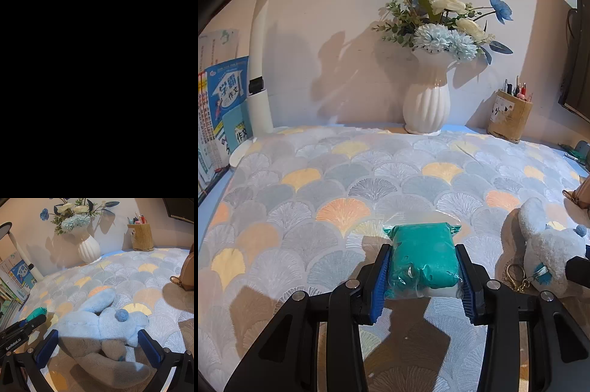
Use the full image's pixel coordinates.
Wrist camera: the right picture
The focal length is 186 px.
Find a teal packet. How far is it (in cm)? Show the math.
Position in the image: (425, 253)
Opposite edges: (390, 261), (458, 260)
Span in the image = sqrt((458 - 390)^2 + (261 - 260)^2) = 68 px
Real span: about 3.8 cm
Distance = focal length * real span / span in the image = 186 * 3.8 / 68 = 10.4 cm
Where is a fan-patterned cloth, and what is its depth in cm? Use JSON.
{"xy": [333, 181], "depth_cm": 20.6}
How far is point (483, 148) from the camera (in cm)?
32.7
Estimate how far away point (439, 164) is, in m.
0.26
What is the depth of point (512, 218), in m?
0.20
